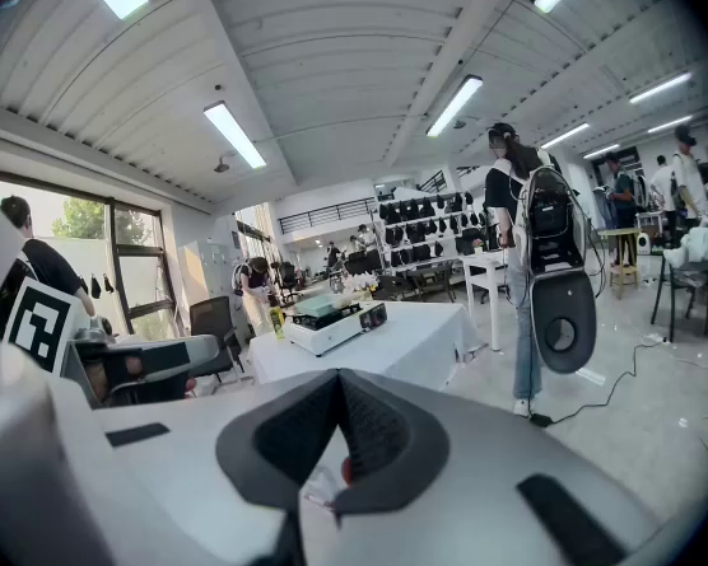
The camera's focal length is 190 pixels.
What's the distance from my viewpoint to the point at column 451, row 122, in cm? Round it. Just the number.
207
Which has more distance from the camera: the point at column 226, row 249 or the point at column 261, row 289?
point at column 226, row 249
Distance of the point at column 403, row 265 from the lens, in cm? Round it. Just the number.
328
